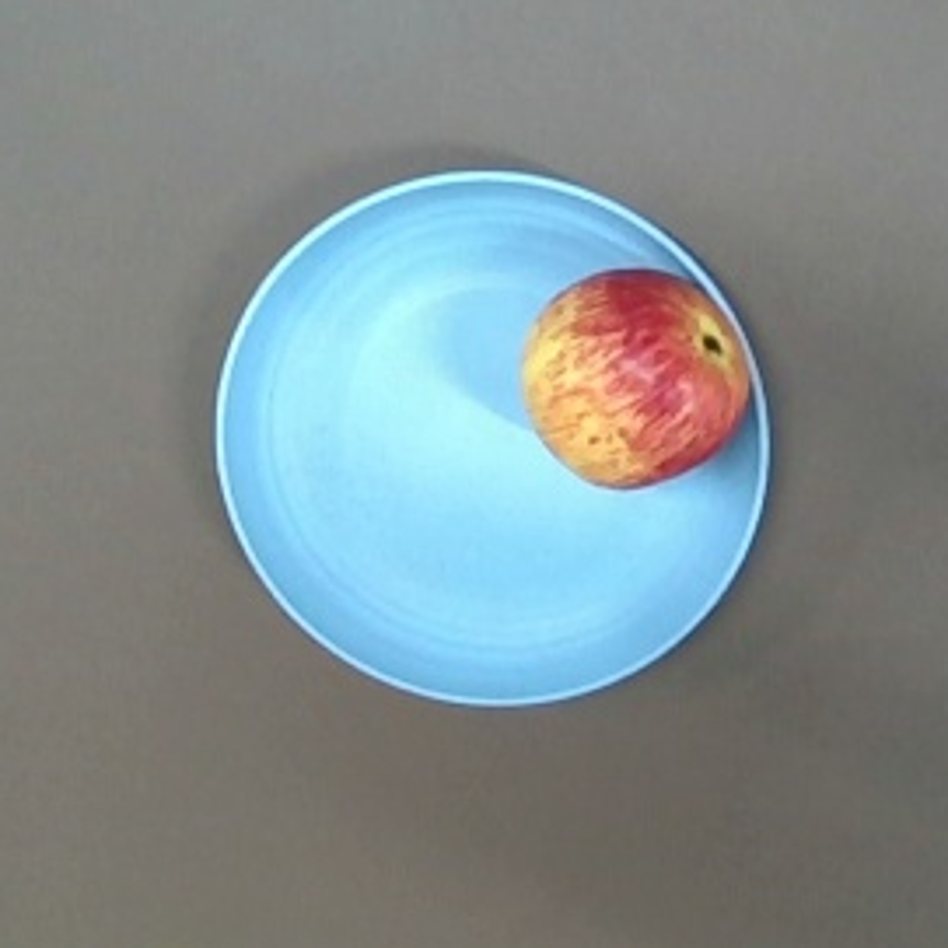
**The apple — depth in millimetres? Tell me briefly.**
Roughly 426 mm.

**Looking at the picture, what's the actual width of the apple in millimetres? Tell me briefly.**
The apple: about 73 mm.

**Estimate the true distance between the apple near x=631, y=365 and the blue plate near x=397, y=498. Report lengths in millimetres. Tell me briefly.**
129 mm or so.

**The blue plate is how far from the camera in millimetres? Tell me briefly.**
Roughly 515 mm from the viewpoint.

